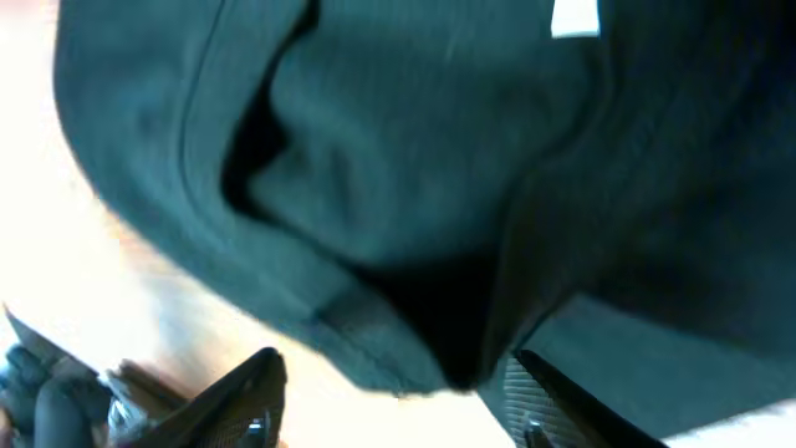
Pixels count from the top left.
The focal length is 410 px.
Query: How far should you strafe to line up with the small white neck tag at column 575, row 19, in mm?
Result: Close to 36 millimetres to the right.
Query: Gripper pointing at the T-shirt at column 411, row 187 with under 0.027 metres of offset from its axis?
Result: No
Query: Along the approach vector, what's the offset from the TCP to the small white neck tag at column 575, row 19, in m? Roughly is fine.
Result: 0.02 metres in the pointing direction.
